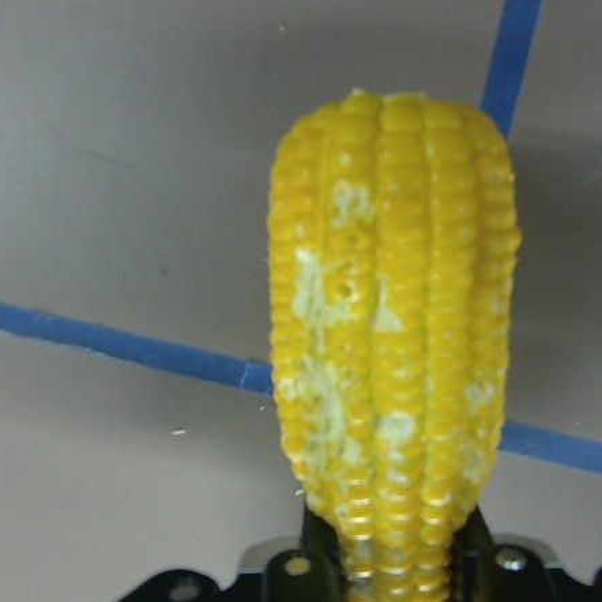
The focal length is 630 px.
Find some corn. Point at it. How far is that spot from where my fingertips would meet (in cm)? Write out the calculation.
Where the fingertips would meet: pixel (384, 509), depth ≈ 16.0 cm
Corn: pixel (394, 236), depth ≈ 10.4 cm
Ahead = object depth − fingertip depth = 10.4 − 16.0 = -5.6 cm
Right of the fingertips ≈ -0.3 cm
Down from the fingertips ≈ -6.6 cm
Distance = √(ahead² + right² + down²) = √((-5.6)² + (-0.3)² + (-6.6)²) = 8.7 cm
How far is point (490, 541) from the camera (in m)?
0.122
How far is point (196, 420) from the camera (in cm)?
21.4
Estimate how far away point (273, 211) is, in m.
0.119
